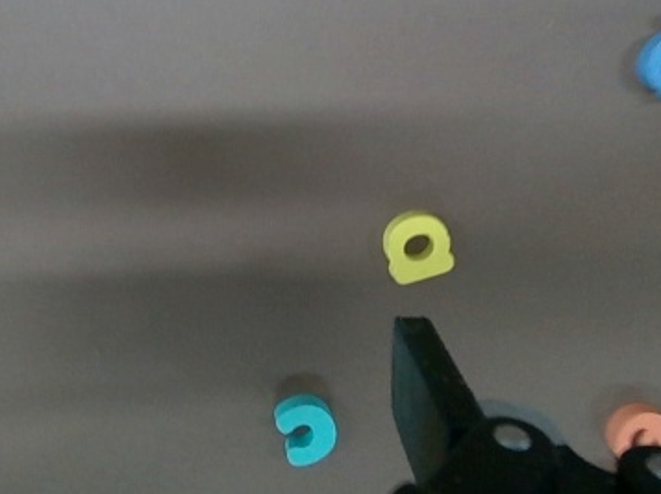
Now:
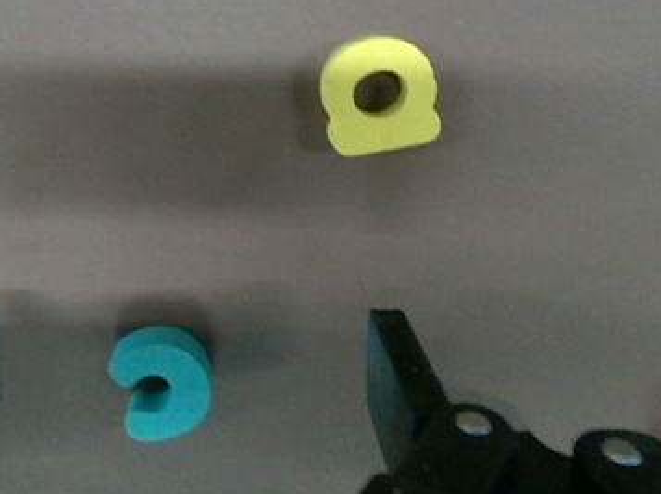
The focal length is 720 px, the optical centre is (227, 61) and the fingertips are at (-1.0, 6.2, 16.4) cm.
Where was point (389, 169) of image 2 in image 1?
[426, 288]
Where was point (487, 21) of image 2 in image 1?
[474, 197]
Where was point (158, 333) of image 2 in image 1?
[301, 398]
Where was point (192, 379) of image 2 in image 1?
[325, 423]
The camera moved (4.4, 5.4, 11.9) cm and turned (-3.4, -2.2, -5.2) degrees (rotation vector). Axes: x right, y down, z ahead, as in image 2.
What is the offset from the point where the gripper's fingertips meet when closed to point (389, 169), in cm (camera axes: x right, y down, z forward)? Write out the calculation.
Match in image 1: (426, 288)
Lens distortion: small
Corrected for the turn = (426, 288) rotated by (3.4, 2.2, 5.2) degrees = (433, 262)
Parallax in y = 262 - 169 = 93 px
Pixels from centre = 262 - 61 = 201 px
Depth = (focal length * move down - pixels from centre * move ahead) / parallax = (720 * 5.4 - 201 * 11.9) / 93 = (3888 - 2391.9) / 93 = 1496.1 / 93 = 16.1 cm
Right of the camera = (x - centre x) * depth / focal length = (389 - 227) * 16.1 / 720 = 3.6 cm
Down from the camera = (y - centre y) * depth / focal length = (169 - 61) * 16.1 / 720 = 2.4 cm
Offset = (right, down, depth) - fingertips = (3.6, 2.4, 16.1) - (-1.0, 6.2, 16.4) = (4.6, -3.8, -0.3) cm
Between the fingers? no
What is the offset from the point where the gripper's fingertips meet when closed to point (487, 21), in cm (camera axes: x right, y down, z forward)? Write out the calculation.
Match in image 1: (474, 197)
Lens distortion: small
Corrected for the turn = (474, 197) rotated by (3.4, 2.2, 5.2) degrees = (491, 178)
Parallax in y = 178 - 21 = 157 px
Pixels from centre = 178 - 61 = 117 px
Depth = (focal length * move down - pixels from centre * move ahead) / parallax = (720 * 5.4 - 117 * 11.9) / 157 = (3888 - 1392.3) / 157 = 2495.7 / 157 = 15.9 cm
Right of the camera = (x - centre x) * depth / focal length = (487 - 227) * 15.9 / 720 = 5.7 cm
Down from the camera = (y - centre y) * depth / focal length = (21 - 61) * 15.9 / 720 = -0.9 cm
Offset = (right, down, depth) - fingertips = (5.7, -0.9, 15.9) - (-1.0, 6.2, 16.4) = (6.7, -7.1, -0.5) cm
Between the fingers? no
